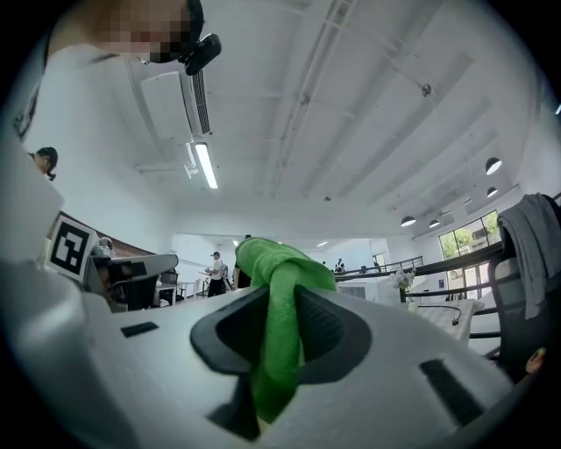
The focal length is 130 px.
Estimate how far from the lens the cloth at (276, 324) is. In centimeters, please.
8.5
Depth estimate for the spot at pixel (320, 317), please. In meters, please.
0.067
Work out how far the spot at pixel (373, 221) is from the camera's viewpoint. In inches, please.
180.5
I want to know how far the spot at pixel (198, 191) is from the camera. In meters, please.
3.384
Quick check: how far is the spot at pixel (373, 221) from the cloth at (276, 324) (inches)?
229.1
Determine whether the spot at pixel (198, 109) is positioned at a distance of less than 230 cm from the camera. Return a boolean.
true
